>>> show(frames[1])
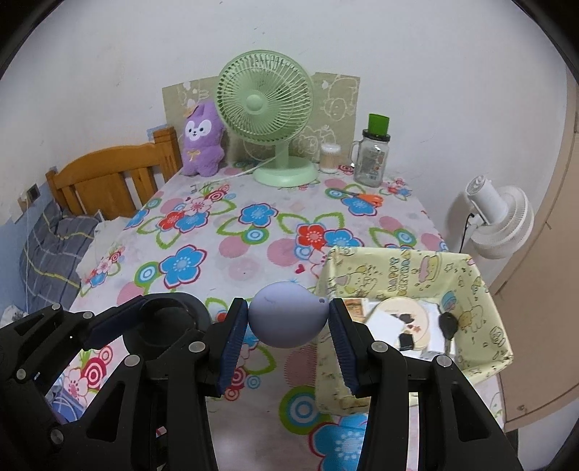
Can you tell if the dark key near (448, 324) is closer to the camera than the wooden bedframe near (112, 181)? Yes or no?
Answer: Yes
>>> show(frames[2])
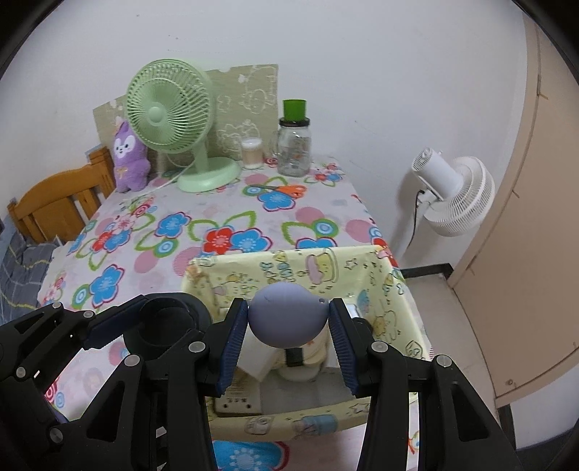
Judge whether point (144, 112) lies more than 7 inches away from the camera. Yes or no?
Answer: Yes
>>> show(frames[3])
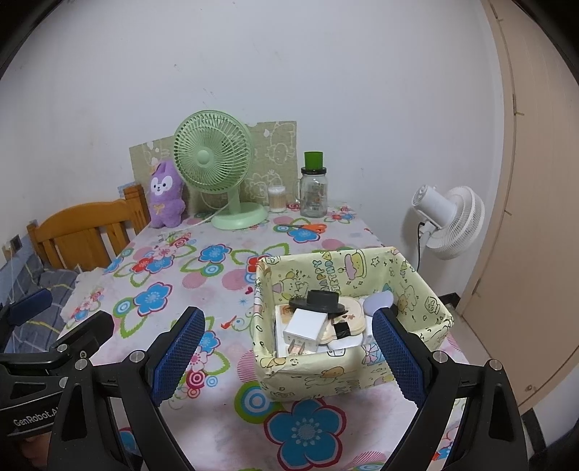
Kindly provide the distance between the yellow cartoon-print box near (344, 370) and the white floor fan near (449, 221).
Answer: 27.8 inches
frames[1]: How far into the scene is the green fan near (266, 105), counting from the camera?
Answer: 14.1 inches
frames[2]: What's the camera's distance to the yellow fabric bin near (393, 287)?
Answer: 7.2 inches
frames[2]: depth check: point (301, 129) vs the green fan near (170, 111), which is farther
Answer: Point (301, 129)
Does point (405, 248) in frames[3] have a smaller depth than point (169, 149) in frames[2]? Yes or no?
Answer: No
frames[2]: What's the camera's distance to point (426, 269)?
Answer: 44.9 inches
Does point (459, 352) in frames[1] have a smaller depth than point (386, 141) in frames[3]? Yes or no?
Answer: Yes
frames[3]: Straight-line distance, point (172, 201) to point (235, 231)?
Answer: 9.5 inches
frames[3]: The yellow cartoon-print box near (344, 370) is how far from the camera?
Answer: 6.2 inches
